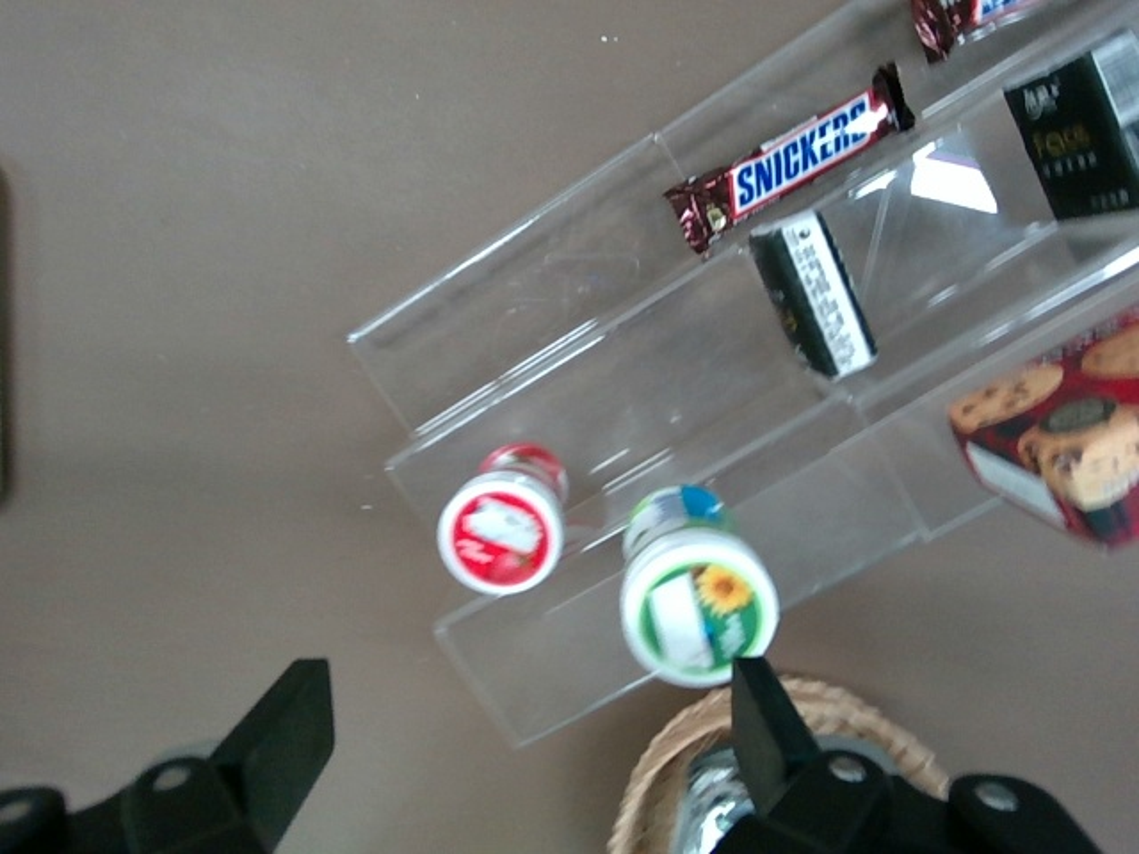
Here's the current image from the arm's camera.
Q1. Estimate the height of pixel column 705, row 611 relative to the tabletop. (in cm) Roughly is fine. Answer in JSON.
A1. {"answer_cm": 23}

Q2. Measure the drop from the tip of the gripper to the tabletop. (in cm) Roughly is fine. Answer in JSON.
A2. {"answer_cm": 32}

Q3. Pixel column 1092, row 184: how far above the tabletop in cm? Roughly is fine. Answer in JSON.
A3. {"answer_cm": 13}

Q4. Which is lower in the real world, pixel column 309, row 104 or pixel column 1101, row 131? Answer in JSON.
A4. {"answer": "pixel column 309, row 104"}

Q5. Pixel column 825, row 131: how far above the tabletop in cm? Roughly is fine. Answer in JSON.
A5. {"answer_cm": 5}

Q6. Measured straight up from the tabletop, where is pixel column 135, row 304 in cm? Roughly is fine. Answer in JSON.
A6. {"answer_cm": 0}

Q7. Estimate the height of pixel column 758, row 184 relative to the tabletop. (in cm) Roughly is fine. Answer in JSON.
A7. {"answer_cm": 5}

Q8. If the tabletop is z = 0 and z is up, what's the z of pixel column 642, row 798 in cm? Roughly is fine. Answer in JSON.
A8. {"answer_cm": 5}

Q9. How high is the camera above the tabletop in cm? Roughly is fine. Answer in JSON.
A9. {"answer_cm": 46}

